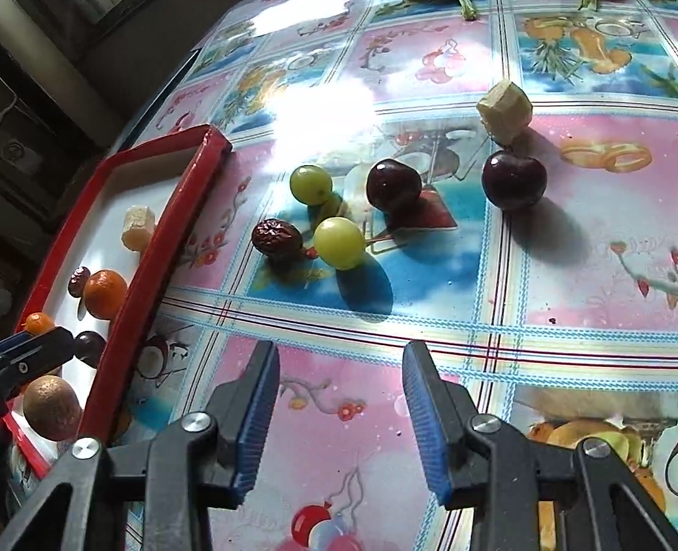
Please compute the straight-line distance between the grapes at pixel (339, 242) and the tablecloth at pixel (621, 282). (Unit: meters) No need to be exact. It's about 0.13m.
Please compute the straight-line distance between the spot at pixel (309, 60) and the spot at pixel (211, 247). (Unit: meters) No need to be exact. It's about 0.21m.
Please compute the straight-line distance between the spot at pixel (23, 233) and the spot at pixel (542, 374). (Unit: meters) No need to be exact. It's about 2.01m.
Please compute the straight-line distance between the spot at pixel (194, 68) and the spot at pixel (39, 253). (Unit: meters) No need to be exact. It's about 1.62m.
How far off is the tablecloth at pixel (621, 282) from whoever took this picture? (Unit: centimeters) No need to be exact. Depth: 13cm.
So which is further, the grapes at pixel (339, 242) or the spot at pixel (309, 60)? Looks like the spot at pixel (309, 60).
